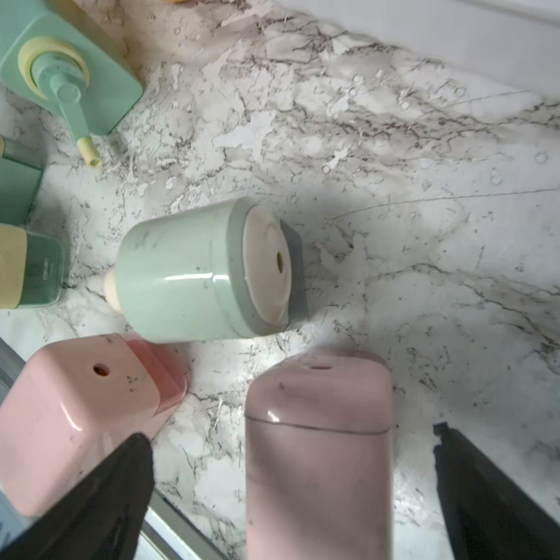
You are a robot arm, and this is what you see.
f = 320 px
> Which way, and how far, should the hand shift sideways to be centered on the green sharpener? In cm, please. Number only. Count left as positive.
+3.5
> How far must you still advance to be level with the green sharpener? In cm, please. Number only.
4.7
